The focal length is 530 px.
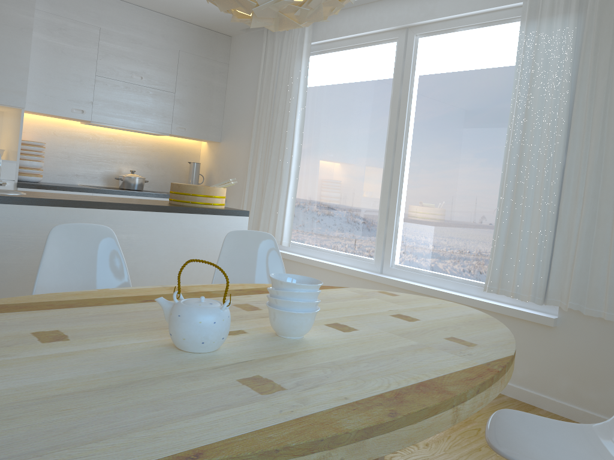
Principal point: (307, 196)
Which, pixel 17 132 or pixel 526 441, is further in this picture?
pixel 17 132

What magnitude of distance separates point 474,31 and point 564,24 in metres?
0.71

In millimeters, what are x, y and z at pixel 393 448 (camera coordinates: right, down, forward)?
(162, 471, 992)

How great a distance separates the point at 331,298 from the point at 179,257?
151 centimetres

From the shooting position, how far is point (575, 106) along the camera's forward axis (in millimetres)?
3011

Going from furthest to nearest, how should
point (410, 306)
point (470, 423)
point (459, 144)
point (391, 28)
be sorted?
point (391, 28)
point (459, 144)
point (470, 423)
point (410, 306)

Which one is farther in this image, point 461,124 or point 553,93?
point 461,124

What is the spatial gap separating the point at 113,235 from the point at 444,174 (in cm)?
240

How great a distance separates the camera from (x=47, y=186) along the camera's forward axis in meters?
4.41

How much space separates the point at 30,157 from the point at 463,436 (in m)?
4.03

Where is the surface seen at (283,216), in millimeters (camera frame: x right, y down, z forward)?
(-209, 181, 4816)

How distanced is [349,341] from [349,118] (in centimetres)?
324

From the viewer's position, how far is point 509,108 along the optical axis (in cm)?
348

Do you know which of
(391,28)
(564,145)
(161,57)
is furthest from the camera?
(161,57)

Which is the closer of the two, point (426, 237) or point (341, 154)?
point (426, 237)

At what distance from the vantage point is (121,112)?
4.99 metres

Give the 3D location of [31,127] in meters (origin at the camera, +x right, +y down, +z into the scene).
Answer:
(-2.51, -0.63, 4.84)

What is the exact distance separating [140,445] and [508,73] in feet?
11.0

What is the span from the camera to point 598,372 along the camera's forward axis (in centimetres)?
291

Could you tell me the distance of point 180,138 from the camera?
5.73 meters

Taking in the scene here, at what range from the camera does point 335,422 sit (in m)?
0.94

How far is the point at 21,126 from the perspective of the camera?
4.27 m

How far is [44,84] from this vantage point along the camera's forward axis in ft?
14.8
